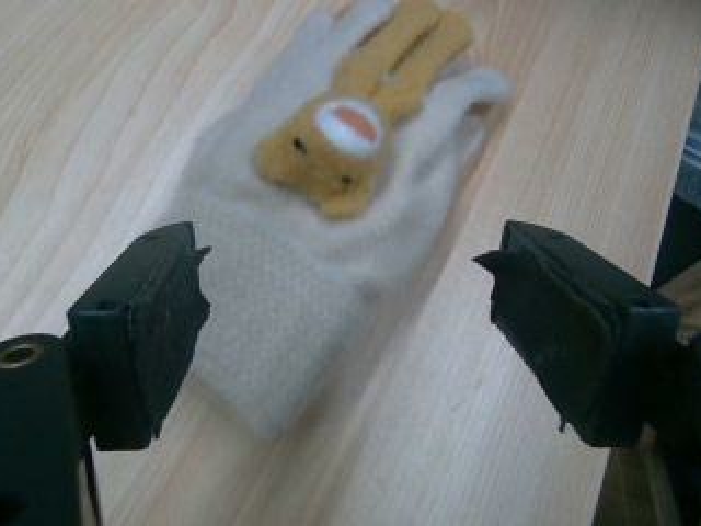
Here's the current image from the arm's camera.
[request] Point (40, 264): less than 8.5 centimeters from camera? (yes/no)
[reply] No.
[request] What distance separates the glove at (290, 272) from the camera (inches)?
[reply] 5.7
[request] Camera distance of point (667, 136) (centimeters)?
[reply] 24.5
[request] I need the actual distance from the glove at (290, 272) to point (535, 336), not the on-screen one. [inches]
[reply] 3.0
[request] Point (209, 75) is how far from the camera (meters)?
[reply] 0.217
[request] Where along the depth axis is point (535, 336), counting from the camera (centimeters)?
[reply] 9.2
